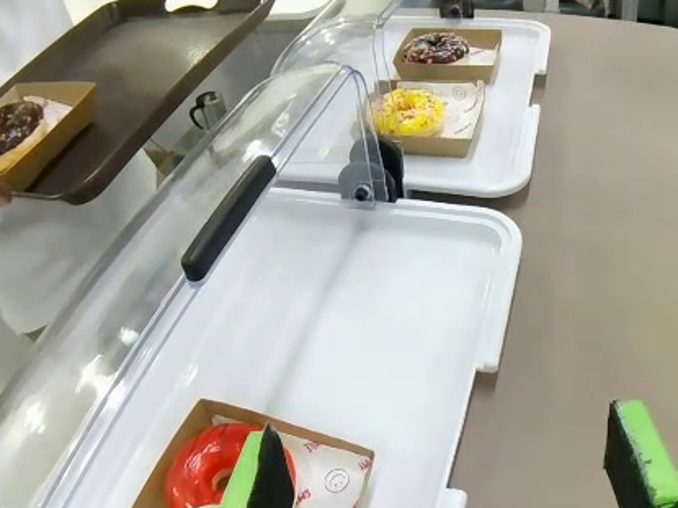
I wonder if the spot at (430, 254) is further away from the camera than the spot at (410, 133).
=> no
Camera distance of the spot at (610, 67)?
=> The z-distance from the camera to the spot at (610, 67) is 770 mm.
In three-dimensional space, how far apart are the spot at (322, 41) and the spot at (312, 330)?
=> Between the spot at (322, 41) and the spot at (312, 330), the distance is 256 mm.
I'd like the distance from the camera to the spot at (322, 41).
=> The spot at (322, 41) lies at roughly 510 mm from the camera.
